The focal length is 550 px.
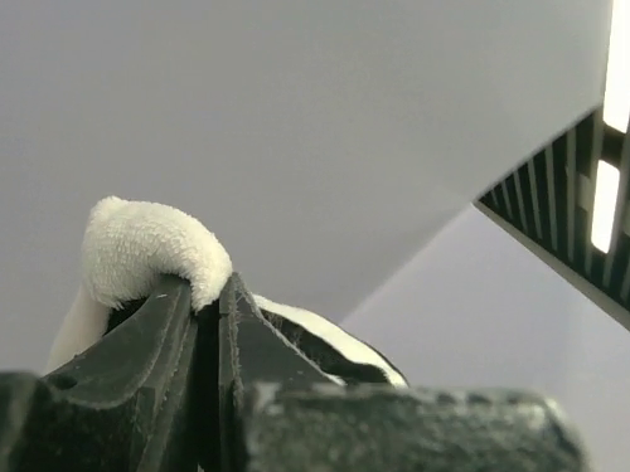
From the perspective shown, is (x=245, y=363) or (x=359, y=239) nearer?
(x=245, y=363)

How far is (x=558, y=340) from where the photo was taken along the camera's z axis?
0.922 meters

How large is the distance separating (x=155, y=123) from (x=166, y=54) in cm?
6.7

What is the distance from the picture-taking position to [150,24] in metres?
0.407

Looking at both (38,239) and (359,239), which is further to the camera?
(359,239)

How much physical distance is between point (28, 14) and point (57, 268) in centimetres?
25.6

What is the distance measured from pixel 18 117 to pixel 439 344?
0.763 meters

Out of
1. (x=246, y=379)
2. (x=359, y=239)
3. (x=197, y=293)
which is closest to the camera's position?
(x=246, y=379)

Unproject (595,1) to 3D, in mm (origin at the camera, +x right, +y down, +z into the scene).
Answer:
(385, -327, 812)

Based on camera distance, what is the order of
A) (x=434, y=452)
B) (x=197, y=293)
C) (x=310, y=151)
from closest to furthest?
(x=434, y=452) → (x=197, y=293) → (x=310, y=151)

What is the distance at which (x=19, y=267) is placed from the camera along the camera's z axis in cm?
48.1

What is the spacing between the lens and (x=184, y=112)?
486 mm

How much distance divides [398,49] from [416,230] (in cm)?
37.0

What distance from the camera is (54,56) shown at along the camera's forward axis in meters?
0.375

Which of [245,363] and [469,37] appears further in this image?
[469,37]

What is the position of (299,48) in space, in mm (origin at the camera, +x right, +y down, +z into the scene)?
(-16, -181, 525)

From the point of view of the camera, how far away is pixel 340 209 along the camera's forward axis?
753mm

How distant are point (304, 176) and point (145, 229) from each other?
0.534m

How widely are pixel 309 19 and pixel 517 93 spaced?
44.2 cm

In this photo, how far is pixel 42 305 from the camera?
1.731 feet

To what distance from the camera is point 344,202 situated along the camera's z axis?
0.747 meters

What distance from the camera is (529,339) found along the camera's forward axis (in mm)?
932

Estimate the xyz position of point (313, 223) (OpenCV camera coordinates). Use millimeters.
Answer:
(-5, -17, 733)
